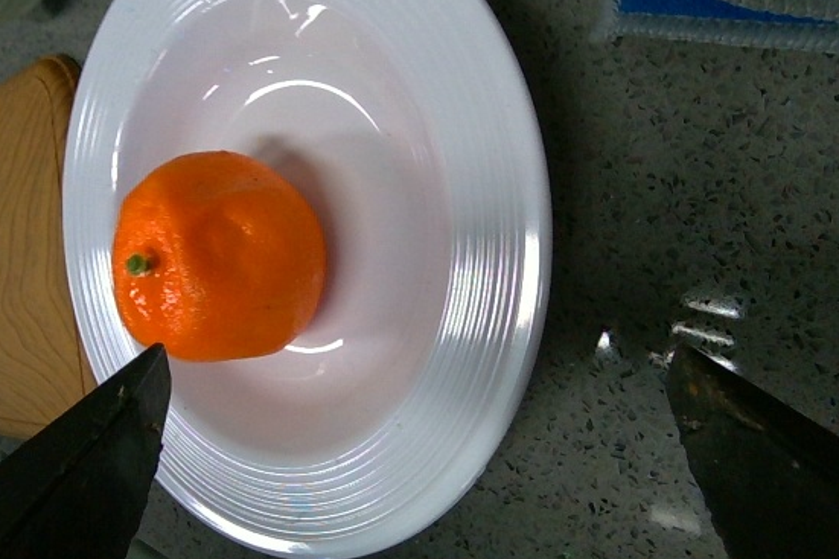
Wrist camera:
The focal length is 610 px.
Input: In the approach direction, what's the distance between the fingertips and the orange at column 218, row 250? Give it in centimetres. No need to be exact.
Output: 8
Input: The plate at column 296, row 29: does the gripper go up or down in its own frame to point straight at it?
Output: up
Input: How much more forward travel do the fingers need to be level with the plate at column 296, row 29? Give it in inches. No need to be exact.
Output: 6
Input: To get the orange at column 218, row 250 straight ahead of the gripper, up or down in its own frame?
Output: down
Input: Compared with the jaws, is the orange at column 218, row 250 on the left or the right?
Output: left
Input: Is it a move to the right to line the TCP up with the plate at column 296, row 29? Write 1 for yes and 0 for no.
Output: 0
